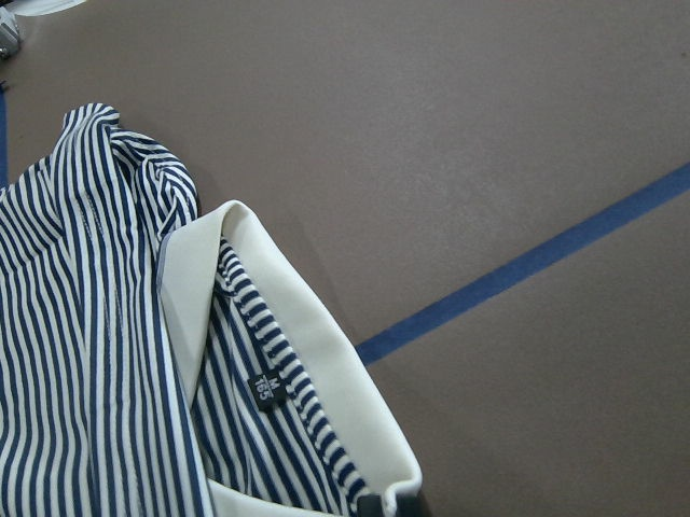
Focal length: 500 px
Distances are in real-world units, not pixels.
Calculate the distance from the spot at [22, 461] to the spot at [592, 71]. The 3D distance between the spot at [22, 461] and the spot at [592, 71] comes to 0.320 m.
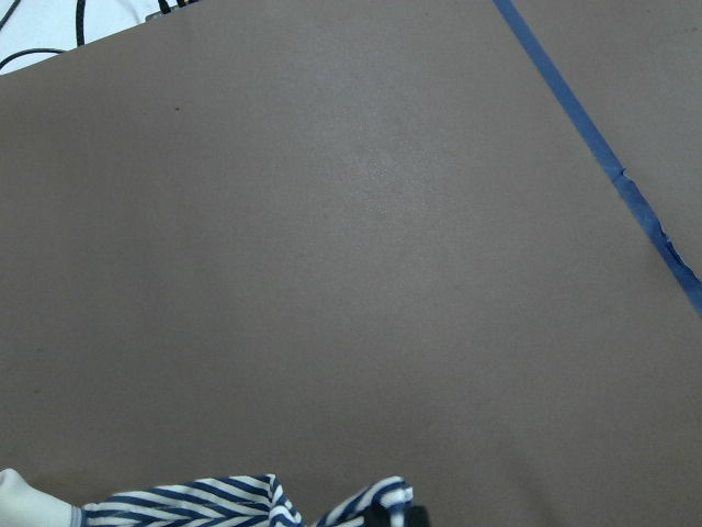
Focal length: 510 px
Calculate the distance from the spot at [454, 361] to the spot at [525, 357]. The 3D distance between the spot at [454, 361] and the spot at [525, 357] comes to 0.034 m.
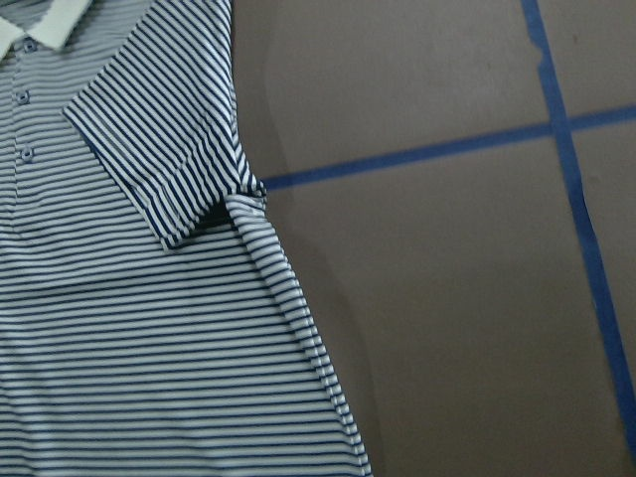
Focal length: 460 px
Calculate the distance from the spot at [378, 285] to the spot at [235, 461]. The 3D distance between the spot at [378, 285] and the spot at [235, 461] comes to 0.146 m.
